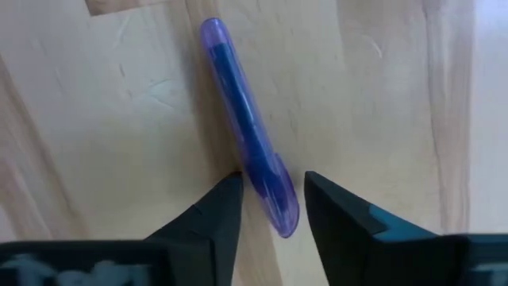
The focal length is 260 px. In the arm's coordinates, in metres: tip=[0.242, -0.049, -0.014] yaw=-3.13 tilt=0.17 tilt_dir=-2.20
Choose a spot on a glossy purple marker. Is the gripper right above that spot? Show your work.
Glossy purple marker: at (248, 130)
Going straight down, the gripper lands at: (277, 185)
Offset right in the image ≈ -0.013 m
Offset up in the image ≈ 0.023 m
Image right, in the arm's axes = (cos(yaw), sin(yaw)) = (cos(-3.13), sin(-3.13)) = (-1.000, -0.012)
Image up, in the arm's axes = (-sin(yaw), cos(yaw)) = (0.012, -1.000)
Move = offset right × image right + offset up × image up = -0.013 × (-1.000, -0.012) + 0.023 × (0.012, -1.000) = (0.013, -0.023) m
Goal = tip + move = (0.242, -0.049) + (0.013, -0.023) = (0.255, -0.072) m
Distance to move = √(0.013² + (-0.023)²) = 0.026 m
Lined up (within 0.02 m)? 0.026 ≥ 0.02, so no
